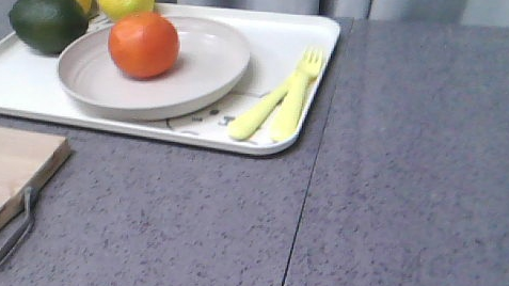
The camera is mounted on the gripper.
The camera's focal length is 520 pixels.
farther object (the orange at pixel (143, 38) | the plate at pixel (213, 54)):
the plate
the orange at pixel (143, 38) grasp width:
69 mm
